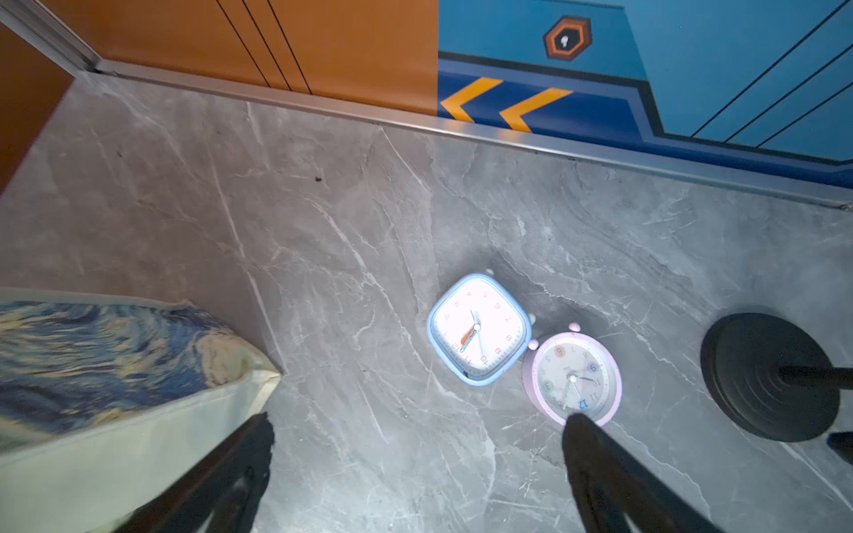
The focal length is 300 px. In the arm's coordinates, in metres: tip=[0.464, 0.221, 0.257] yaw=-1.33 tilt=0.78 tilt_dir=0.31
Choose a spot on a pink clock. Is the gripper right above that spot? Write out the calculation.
Pink clock: at (572, 378)
Where the gripper would land: (434, 383)
Gap right in the picture ≈ 0.136 m
Gap up in the picture ≈ 0.008 m
Picture right, in the arm's axes = (cos(yaw), sin(yaw)) = (cos(-1.33), sin(-1.33)) = (0.238, -0.971)
Picture up, in the arm's axes = (-sin(yaw), cos(yaw)) = (0.971, 0.238)
Move = gap right × picture right + gap up × picture up = 0.136 × (0.238, -0.971) + 0.008 × (0.971, 0.238) = (0.040, -0.130) m
Goal = tip + move = (0.464, 0.221) + (0.040, -0.130) = (0.504, 0.091) m
Distance to move = √(0.040² + (-0.130)²) = 0.136 m
Lined up (within 0.02 m)? 0.136 ≥ 0.02, so no
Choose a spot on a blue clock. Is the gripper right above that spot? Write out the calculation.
Blue clock: at (478, 329)
Where the gripper would land: (434, 383)
Gap right in the picture ≈ 0.046 m
Gap up in the picture ≈ 0.052 m
Picture right, in the arm's axes = (cos(yaw), sin(yaw)) = (cos(-1.33), sin(-1.33)) = (0.238, -0.971)
Picture up, in the arm's axes = (-sin(yaw), cos(yaw)) = (0.971, 0.238)
Move = gap right × picture right + gap up × picture up = 0.046 × (0.238, -0.971) + 0.052 × (0.971, 0.238) = (0.061, -0.032) m
Goal = tip + move = (0.464, 0.221) + (0.061, -0.032) = (0.525, 0.189) m
Distance to move = √(0.061² + (-0.032)²) = 0.069 m
Lined up (within 0.02 m)? 0.069 ≥ 0.02, so no
